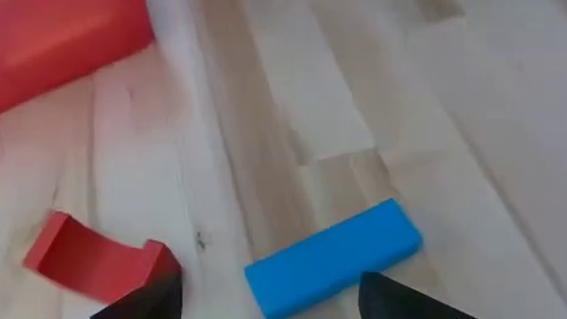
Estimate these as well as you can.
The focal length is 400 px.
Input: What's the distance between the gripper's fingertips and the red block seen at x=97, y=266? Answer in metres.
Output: Right now, the red block seen at x=97, y=266 is 0.111 meters from the gripper tips.
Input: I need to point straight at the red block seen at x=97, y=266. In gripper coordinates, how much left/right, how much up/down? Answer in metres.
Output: The sideways and vertical offset from the gripper's axis to the red block seen at x=97, y=266 is 0.077 meters to the left and 0.032 meters down.
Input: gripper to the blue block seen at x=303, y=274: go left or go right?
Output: In this image, the blue block seen at x=303, y=274 sits on the gripper's right.
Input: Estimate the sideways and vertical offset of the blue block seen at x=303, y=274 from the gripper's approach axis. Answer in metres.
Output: To center the blue block seen at x=303, y=274 on the tool axis, the gripper moves 0.019 meters to the right and 0.026 meters down.
